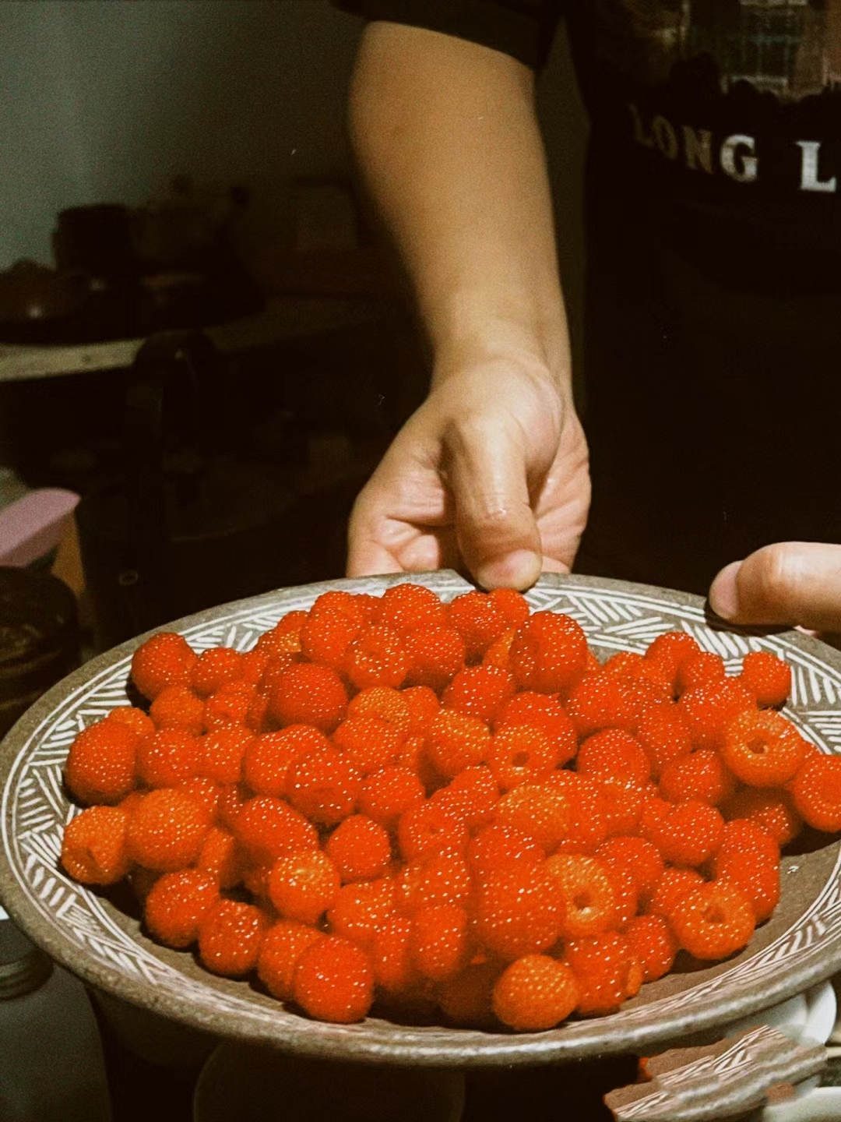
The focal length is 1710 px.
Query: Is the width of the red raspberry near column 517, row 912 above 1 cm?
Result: yes
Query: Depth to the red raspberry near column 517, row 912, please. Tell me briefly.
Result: I'd say 35.1 cm.
